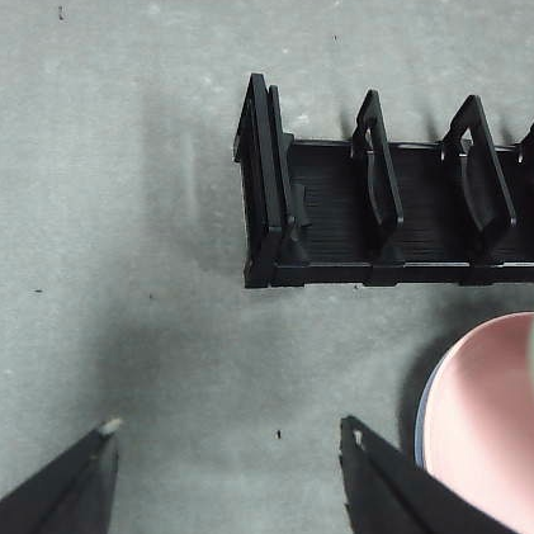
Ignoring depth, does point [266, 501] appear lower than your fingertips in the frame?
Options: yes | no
yes
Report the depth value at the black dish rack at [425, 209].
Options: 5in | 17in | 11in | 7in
17in
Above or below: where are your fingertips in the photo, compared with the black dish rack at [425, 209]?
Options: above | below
below
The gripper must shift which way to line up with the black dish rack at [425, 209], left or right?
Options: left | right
right
